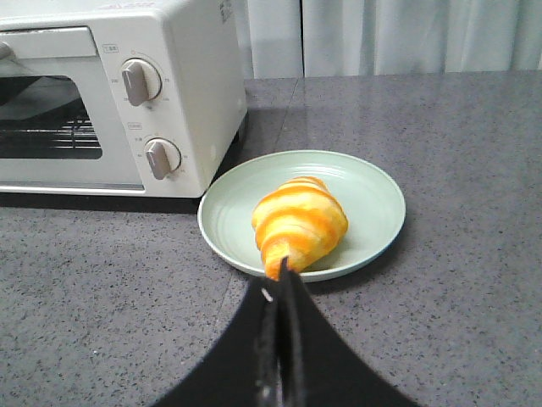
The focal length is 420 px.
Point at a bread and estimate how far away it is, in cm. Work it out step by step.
Pixel: (298, 225)
Edges: (259, 250), (336, 198)
Span in pixels = sqrt((336 - 259)^2 + (250 - 198)^2) = 93 px
Actual span ≈ 7.9 cm
Depth = focal length * actual span / span in pixels = 420 * 7.9 / 93 = 35.7 cm
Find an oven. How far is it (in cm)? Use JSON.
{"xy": [111, 94], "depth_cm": 37.1}
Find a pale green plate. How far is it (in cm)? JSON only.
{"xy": [377, 191], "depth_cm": 42.5}
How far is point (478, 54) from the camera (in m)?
0.673
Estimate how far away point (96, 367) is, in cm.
30.6
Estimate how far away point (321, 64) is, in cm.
72.5
